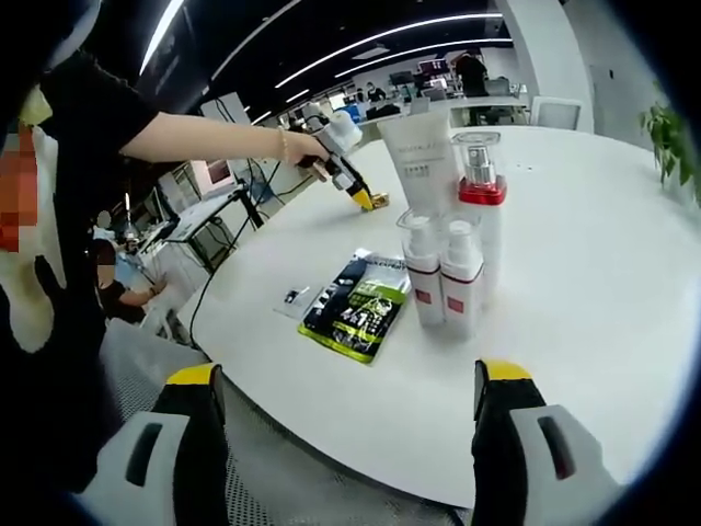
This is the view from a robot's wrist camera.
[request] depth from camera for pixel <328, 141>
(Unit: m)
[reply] About 0.388 m
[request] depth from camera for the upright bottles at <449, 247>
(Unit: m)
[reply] About 0.144 m
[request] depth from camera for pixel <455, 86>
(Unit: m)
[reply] About 3.219 m
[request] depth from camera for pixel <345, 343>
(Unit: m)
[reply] About 0.244 m
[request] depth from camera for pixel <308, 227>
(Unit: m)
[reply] About 0.526 m
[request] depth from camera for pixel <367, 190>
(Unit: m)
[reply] About 0.464 m
